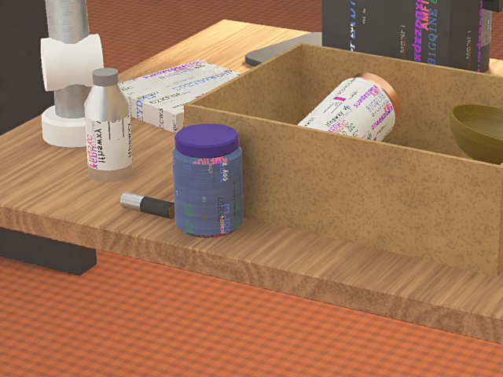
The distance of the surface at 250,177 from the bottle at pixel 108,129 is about 0.2 m.
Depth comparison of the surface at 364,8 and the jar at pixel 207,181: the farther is the surface at 364,8.
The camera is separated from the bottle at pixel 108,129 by 1.8 m.
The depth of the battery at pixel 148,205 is 1.7 m.
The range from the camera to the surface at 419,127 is 1.9 m.
